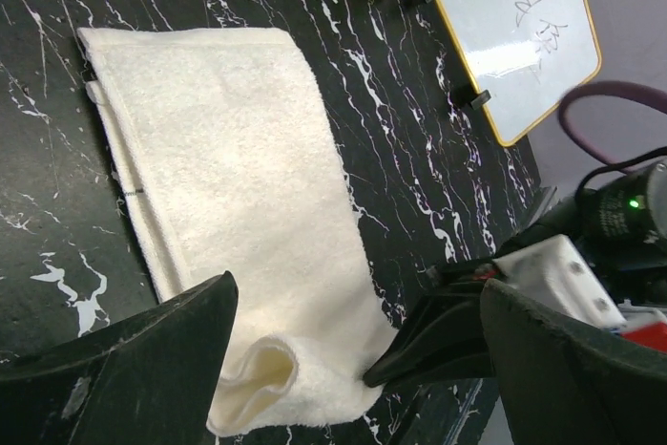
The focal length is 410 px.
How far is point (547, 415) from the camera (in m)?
0.094
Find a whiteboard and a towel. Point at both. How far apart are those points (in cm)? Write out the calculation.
Whiteboard: at (527, 43), depth ≈ 55.4 cm
Towel: at (206, 95), depth ≈ 26.5 cm
Offset in the image plane ≈ 36.5 cm
Depth offset = 55.4 - 26.5 = 28.9 cm
Distance = √(offset in the image plane² + depth offset²) = √(36.5² + 28.9²) = 46.6 cm
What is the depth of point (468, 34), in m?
0.519
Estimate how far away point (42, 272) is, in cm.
20.3
